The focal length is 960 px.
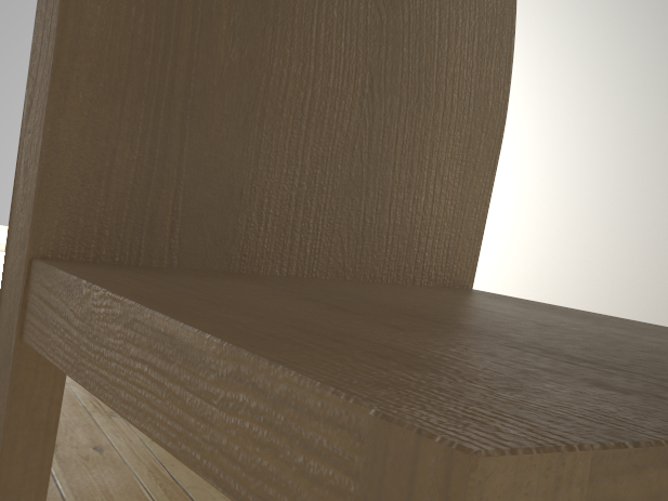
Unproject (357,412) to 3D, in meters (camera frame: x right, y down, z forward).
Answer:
(0.01, 0.04, 0.26)

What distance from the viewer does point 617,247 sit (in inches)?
210

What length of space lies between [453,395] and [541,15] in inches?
245

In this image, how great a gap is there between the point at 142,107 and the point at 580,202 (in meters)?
5.32

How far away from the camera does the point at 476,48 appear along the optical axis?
2.34 ft

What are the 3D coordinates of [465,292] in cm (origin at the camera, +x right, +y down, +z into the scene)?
(9, 3, 70)

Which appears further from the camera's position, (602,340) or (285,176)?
(285,176)

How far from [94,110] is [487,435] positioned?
388 millimetres

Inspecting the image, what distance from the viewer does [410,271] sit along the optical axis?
713 millimetres

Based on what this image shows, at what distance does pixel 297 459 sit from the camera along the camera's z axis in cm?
28

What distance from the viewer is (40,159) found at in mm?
539

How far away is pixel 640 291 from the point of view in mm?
5155

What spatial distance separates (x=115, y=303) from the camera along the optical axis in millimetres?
421

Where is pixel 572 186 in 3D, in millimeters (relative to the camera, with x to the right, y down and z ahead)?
(1401, -376, 5746)

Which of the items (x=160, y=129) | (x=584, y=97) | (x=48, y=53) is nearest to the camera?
(x=48, y=53)

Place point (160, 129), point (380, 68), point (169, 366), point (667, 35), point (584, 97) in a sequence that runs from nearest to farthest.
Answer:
1. point (169, 366)
2. point (160, 129)
3. point (380, 68)
4. point (667, 35)
5. point (584, 97)

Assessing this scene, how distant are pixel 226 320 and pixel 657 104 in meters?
5.17

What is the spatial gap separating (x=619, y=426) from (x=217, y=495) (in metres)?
1.36

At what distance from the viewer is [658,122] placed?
5.15 meters

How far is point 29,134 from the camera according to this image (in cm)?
56

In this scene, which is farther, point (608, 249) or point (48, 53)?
point (608, 249)

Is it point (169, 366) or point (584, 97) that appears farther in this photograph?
point (584, 97)

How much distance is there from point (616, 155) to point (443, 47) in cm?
497
